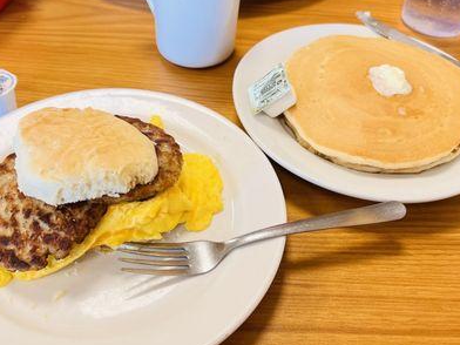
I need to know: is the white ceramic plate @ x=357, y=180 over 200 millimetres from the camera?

Yes

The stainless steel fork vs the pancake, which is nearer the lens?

The stainless steel fork

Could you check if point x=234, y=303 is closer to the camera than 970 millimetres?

Yes

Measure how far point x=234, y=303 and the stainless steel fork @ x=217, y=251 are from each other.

45 millimetres

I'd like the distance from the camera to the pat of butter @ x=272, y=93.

520 millimetres

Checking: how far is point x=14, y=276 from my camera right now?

433 millimetres

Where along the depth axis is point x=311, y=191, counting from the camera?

518 millimetres

